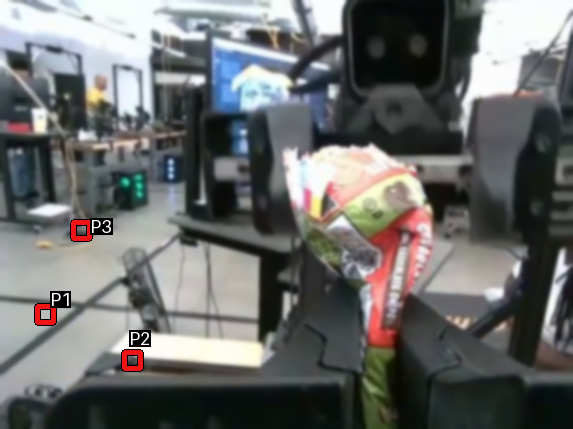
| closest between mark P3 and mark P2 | mark P2 |
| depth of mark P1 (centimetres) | 264 |
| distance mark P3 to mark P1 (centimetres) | 187 |
